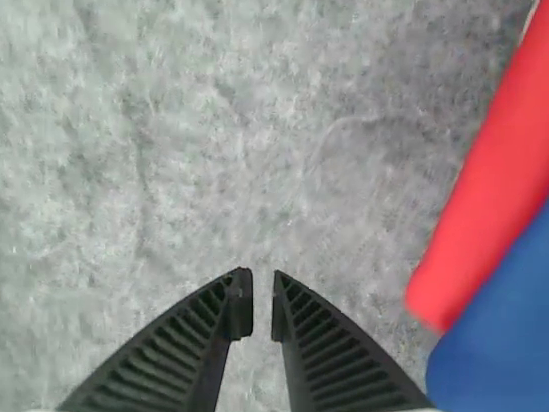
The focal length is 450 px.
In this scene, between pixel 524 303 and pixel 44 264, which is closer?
pixel 524 303

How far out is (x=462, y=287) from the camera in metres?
0.15

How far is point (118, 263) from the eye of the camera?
7.94 inches

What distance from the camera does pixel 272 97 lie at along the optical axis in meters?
0.18

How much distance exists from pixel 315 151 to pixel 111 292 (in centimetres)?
11.1

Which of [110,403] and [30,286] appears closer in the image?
[110,403]

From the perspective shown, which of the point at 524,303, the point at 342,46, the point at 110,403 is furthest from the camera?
the point at 342,46

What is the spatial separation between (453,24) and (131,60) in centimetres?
12.3

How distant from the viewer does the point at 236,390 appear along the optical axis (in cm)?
21.5

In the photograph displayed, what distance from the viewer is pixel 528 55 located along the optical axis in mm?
138

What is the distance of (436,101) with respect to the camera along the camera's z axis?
6.97 inches

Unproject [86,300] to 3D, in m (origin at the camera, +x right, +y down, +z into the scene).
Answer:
(-0.085, 0.043, 0.207)

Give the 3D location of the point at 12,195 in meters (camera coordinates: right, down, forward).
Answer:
(-0.113, -0.005, 0.196)

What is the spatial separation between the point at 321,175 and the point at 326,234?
26 millimetres

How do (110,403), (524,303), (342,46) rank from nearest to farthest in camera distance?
(110,403) → (524,303) → (342,46)

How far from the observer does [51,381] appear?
220mm

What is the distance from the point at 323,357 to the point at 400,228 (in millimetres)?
106

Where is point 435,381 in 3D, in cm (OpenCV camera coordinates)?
(5.1, 5.6, 14.5)

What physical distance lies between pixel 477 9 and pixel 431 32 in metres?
0.02

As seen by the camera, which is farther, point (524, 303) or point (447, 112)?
point (447, 112)

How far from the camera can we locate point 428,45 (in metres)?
0.17

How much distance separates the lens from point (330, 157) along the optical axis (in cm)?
18.5

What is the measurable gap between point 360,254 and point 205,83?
0.10 m
